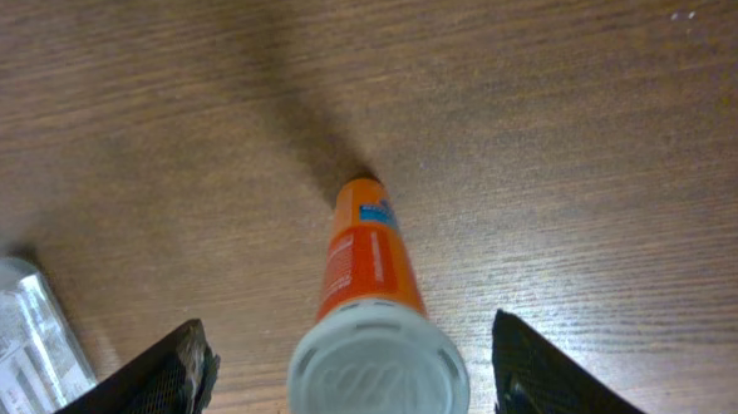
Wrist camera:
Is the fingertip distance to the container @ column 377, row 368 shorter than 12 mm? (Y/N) N.
